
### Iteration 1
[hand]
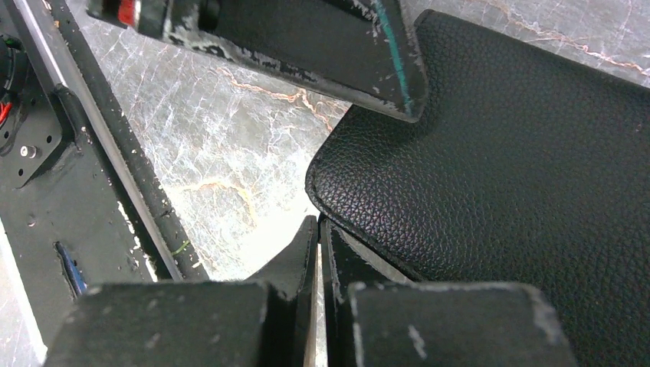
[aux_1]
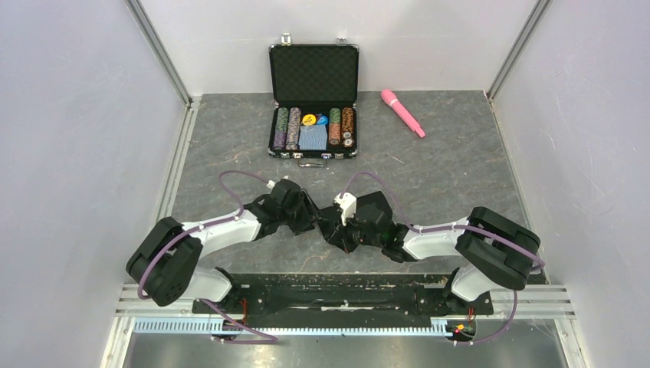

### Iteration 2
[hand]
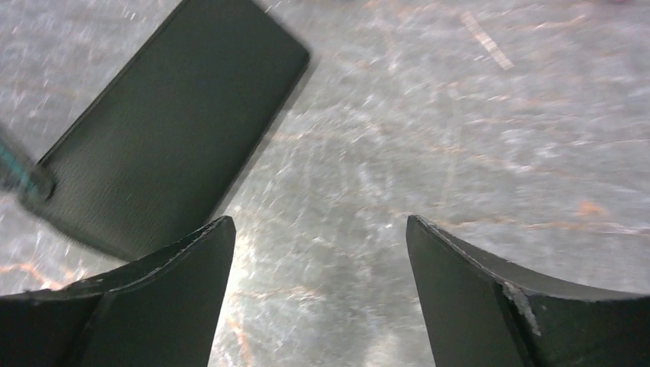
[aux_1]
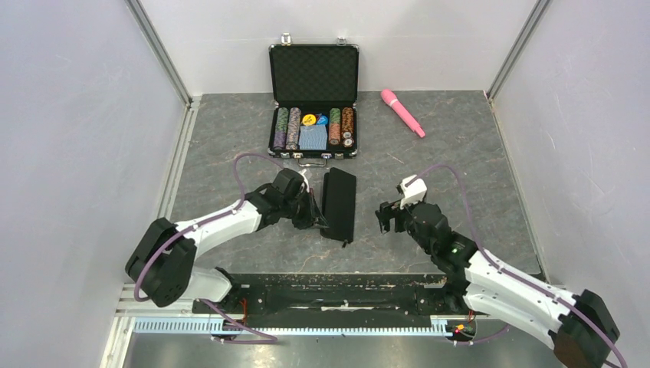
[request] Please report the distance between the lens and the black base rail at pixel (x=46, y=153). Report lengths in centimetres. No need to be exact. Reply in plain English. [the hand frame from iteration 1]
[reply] That's 25cm.
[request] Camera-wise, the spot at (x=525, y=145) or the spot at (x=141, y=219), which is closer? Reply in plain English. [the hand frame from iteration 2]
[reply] Pretty sure it's the spot at (x=141, y=219).
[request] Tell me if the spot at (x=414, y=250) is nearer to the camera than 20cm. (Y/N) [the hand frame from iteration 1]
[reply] Y
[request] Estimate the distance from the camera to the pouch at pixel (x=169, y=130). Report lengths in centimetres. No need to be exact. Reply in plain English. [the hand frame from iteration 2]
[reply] I'd estimate 24cm.
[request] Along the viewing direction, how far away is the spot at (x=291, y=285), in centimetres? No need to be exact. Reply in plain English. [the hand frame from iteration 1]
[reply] Close to 7cm.
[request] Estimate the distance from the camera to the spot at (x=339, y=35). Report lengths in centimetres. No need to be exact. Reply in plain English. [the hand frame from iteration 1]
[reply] 9cm or so.
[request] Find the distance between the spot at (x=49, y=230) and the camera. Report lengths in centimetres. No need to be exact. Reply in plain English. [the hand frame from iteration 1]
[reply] About 25cm from the camera.
